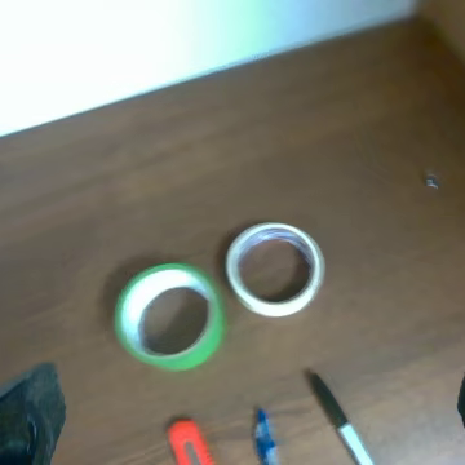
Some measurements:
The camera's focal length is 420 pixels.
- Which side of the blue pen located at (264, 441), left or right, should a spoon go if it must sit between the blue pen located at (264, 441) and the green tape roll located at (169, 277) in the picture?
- left
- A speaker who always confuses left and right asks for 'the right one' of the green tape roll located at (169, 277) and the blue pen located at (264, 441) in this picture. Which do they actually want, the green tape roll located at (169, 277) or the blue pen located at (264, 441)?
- the green tape roll
